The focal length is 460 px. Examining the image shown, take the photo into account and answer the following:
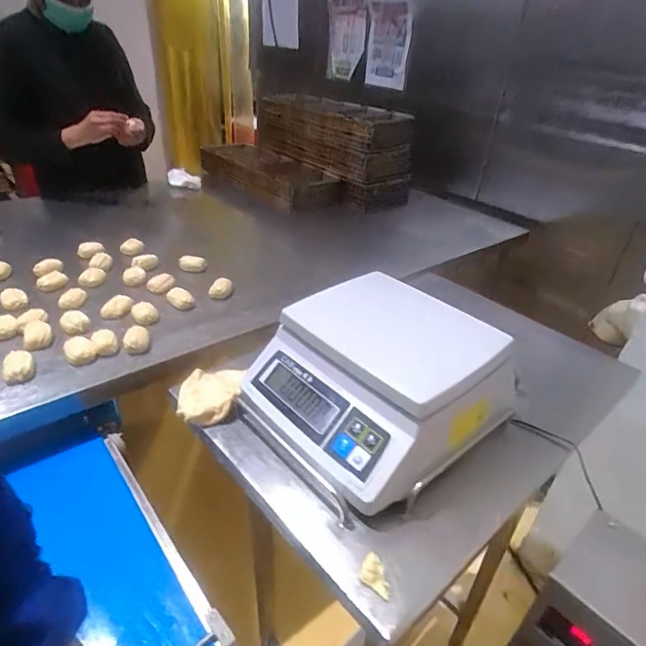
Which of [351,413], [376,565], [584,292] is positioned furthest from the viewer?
[584,292]

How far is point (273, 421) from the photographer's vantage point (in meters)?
0.55

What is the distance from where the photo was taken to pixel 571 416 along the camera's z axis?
0.75m

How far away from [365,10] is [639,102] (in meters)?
1.74

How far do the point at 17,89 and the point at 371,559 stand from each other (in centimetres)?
176.4

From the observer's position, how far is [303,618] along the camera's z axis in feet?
3.61

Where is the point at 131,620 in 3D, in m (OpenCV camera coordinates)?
(-0.235, 0.366, 0.570)

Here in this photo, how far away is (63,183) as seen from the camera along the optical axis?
1.61 m

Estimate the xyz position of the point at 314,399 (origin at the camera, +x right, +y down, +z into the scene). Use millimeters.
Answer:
(-10, 91, 547)

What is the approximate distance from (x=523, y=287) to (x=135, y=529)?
1437 millimetres

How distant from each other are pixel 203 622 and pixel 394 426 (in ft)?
1.14

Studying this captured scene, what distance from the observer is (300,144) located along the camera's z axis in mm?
1810

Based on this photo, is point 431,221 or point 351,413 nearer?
point 351,413

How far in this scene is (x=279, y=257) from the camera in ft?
6.68

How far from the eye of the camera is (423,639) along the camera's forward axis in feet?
4.03

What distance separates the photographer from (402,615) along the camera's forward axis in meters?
0.41

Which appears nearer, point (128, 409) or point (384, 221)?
point (128, 409)

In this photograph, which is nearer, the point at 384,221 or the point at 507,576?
the point at 507,576

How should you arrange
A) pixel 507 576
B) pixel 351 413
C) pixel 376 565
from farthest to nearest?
pixel 507 576
pixel 351 413
pixel 376 565

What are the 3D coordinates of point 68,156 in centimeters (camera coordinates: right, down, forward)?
(-88.2, -57.6, 160.0)

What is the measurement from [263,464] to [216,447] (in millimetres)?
65

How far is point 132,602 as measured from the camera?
0.59 meters

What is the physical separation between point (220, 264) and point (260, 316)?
1304mm
